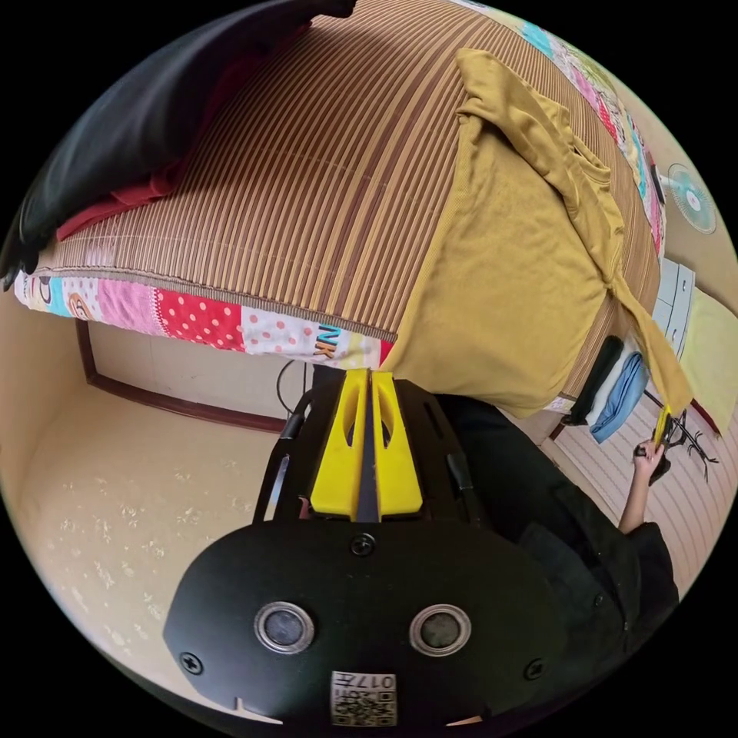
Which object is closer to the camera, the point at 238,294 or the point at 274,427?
the point at 238,294

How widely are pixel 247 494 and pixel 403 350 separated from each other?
105.3cm

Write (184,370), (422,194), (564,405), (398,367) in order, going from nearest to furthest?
(422,194) < (398,367) < (564,405) < (184,370)

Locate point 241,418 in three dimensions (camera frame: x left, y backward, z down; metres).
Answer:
(0.810, -1.203, 0.261)

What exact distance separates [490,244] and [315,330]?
0.279 m

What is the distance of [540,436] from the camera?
2433mm

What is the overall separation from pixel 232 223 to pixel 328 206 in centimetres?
11.4

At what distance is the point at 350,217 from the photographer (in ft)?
0.691

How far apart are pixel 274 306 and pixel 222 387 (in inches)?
47.09

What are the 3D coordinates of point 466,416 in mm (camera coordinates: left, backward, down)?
(-188, -399, 77)

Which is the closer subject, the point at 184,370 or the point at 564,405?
the point at 564,405

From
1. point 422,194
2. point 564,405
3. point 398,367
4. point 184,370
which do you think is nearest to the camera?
point 422,194

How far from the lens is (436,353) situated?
1.063 ft

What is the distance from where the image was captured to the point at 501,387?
0.407 meters

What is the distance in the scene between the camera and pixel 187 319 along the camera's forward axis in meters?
0.231

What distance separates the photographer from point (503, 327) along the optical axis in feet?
1.074

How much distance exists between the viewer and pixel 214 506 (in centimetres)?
73.0

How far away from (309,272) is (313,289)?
2.1cm

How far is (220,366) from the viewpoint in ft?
3.500

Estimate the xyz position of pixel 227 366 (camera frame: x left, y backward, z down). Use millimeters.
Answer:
(820, -1076, -61)

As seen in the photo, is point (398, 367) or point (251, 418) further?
point (251, 418)

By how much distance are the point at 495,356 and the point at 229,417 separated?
1.403 metres

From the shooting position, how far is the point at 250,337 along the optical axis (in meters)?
0.269
